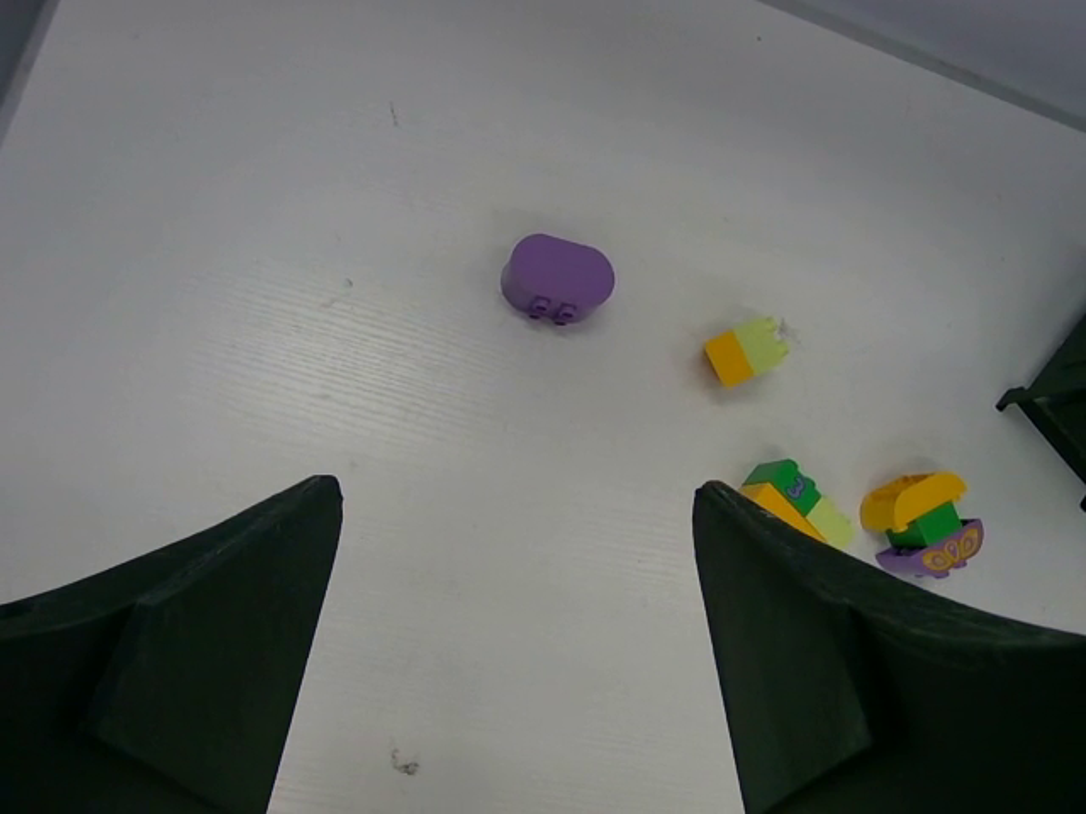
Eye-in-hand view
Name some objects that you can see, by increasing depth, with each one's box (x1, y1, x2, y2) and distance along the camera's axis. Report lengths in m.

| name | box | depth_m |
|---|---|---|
| purple toy block | [501, 234, 614, 326] | 0.382 |
| orange and green block | [704, 317, 789, 387] | 0.396 |
| purple toy block | [876, 519, 984, 578] | 0.411 |
| orange green purple block | [860, 471, 984, 578] | 0.414 |
| black metal object | [996, 321, 1086, 482] | 0.462 |

